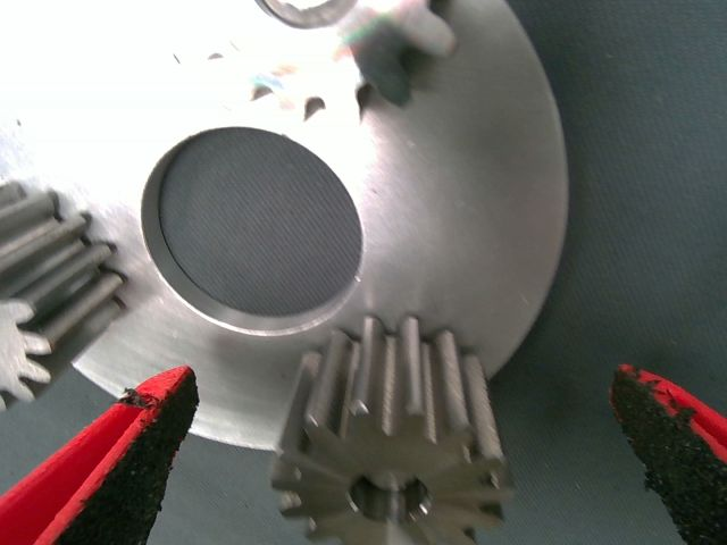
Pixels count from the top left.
### How far off is the larger gear at (392, 449) from whoever took this picture?
Looks like 0.085 m.

### How far off is the surface at (348, 286) from whoever took this picture?
Looks like 0.107 m.

### How far off is the surface at (287, 300) from whoever took this picture?
Looks like 0.113 m.

### How far off is the surface at (356, 311) from whoever took this picture?
Looks like 0.107 m.

### How far off is the surface at (9, 341) from whoever took this picture?
Looks like 0.082 m.

### How far off is the surface at (286, 388) from whoever took this picture?
Looks like 0.119 m.

### Quick check: how far is the surface at (383, 90) from the larger gear at (392, 449)?
About 0.065 m.

